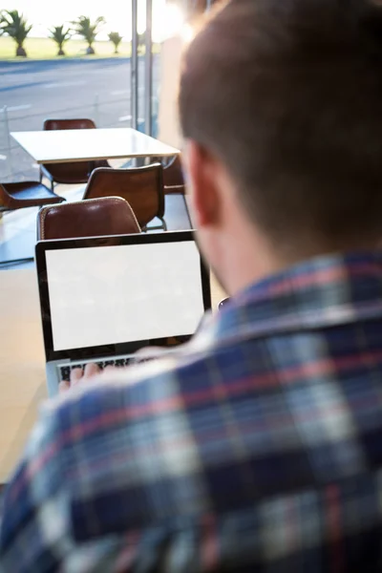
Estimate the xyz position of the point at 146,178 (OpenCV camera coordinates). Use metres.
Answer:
(-0.28, -0.67, 3.44)

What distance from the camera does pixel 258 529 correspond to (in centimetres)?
38

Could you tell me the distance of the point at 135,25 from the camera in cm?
594

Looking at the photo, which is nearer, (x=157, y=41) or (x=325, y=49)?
(x=325, y=49)

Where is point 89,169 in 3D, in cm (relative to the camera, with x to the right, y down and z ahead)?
(-84, -96, 455)

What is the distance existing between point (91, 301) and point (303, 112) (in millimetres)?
930

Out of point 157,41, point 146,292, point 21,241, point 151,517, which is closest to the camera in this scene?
point 151,517

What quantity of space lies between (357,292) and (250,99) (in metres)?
0.18

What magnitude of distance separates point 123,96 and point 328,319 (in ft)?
22.9

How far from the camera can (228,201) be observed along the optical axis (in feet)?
1.63

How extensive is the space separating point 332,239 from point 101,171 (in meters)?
2.89

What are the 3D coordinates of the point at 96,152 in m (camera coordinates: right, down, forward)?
(-0.67, -0.96, 3.95)

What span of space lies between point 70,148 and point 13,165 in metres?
2.87

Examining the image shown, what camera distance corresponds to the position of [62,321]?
4.16 feet

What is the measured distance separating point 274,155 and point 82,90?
8.01m

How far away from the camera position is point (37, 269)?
128cm

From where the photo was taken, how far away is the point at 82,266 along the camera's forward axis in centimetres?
130

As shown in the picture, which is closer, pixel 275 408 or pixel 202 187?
pixel 275 408

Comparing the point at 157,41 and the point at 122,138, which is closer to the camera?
the point at 122,138

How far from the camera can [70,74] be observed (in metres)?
7.48

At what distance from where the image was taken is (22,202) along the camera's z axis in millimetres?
3746

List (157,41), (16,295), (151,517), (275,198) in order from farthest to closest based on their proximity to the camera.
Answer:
(157,41) → (16,295) → (275,198) → (151,517)

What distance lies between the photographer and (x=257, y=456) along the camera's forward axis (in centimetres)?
39
